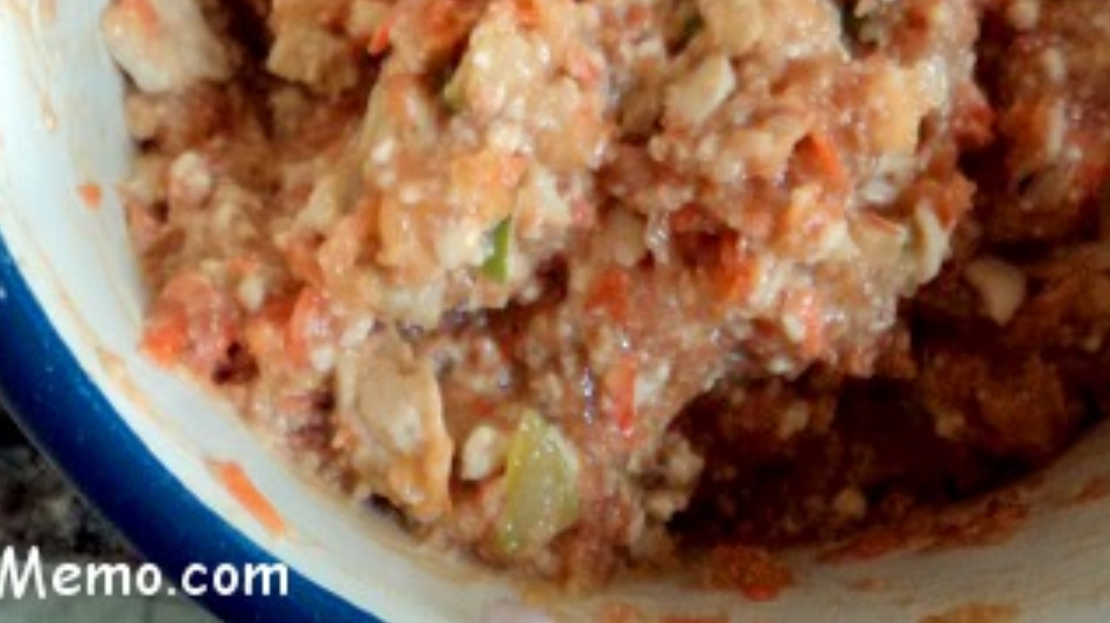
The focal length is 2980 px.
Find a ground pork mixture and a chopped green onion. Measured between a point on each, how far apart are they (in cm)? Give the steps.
Ground pork mixture: at (702, 26), depth ≈ 33.8 cm
Chopped green onion: at (537, 488), depth ≈ 33.3 cm
Difference across the image ≈ 5.5 cm
Depth difference = 33.8 − 33.3 = 0.5 cm
Distance = √(difference across the image² + depth difference²) = √(5.5² + 0.5²) = 5.5 cm
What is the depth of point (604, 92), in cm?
33.7
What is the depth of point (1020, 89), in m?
0.346
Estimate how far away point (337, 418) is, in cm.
33.4
